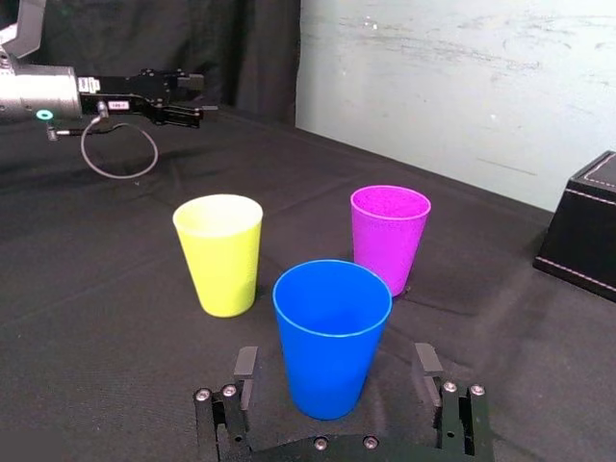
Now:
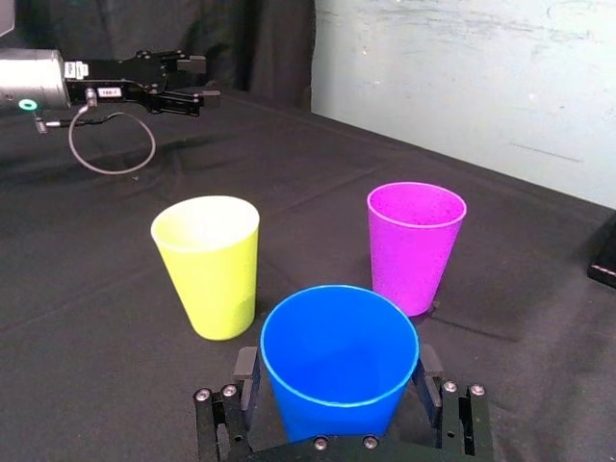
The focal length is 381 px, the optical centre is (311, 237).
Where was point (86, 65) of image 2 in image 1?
[97, 81]
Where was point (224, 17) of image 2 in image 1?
[214, 38]
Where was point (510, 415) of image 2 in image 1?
[466, 369]
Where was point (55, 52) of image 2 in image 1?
[71, 69]
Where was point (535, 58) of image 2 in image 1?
[495, 83]
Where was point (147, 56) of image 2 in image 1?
[151, 73]
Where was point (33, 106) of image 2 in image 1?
[49, 116]
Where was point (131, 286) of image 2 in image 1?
[143, 275]
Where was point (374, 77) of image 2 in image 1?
[353, 96]
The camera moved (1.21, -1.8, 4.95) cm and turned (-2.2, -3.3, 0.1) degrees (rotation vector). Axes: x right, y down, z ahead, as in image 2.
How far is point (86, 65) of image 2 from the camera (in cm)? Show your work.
Same point in image 1: (97, 81)
Lens distortion: small
Without the rotation = (97, 81) rotated by (2.2, 3.3, -0.1) degrees = (122, 69)
Shift in x = 122 - 86 = 36 px
Pixels from centre = 122 - 311 = -189 px
Depth = (focal length * move right - pixels from centre * move ahead) / shift = (381 * 1.21 - (-189) * 4.95) / 36 = (461.01 - (-935.55)) / 36 = 1396.56 / 36 = 38.8 cm
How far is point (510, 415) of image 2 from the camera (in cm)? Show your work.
Same point in image 1: (466, 369)
Lens distortion: small
Without the rotation = (466, 369) rotated by (2.2, 3.3, -0.1) degrees = (490, 356)
Shift in y = 356 - 415 = -59 px
Pixels from centre = 356 - 237 = 119 px
Depth = (focal length * move down - pixels from centre * move ahead) / shift = (381 * (-1.8) - 119 * 4.95) / (-59) = (-685.8 - 589.05) / (-59) = -1274.85 / (-59) = 21.6 cm
